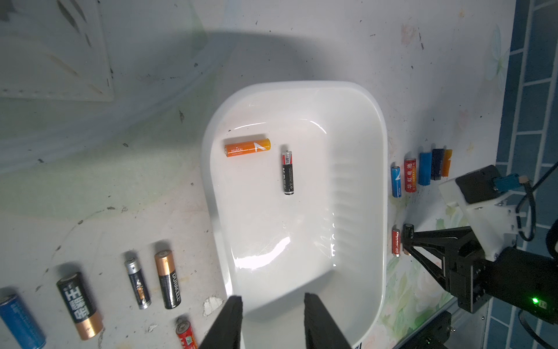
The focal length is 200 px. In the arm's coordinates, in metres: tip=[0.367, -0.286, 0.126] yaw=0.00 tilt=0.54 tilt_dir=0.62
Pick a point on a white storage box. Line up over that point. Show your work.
White storage box: pixel (286, 241)
Going straight down, the gripper lands at: (225, 223)
Gap right in the picture ≈ 0.067 m
Gap up in the picture ≈ -0.030 m
Picture right, in the arm's axes = (cos(yaw), sin(yaw)) = (cos(0.00), sin(0.00)) = (1.000, 0.000)
Picture up, in the arm's axes = (-sin(yaw), cos(yaw)) = (0.000, 1.000)
Move = gap right × picture right + gap up × picture up = 0.067 × (1.000, 0.000) + (-0.030) × (0.000, 1.000) = (0.067, -0.030) m
New position = tip + move = (0.367, -0.286) + (0.067, -0.030) = (0.434, -0.316) m
Distance to move = √(0.067² + (-0.030)²) = 0.073 m
Lined up already (within 0.02 m)? 0.073 ≥ 0.02, so no
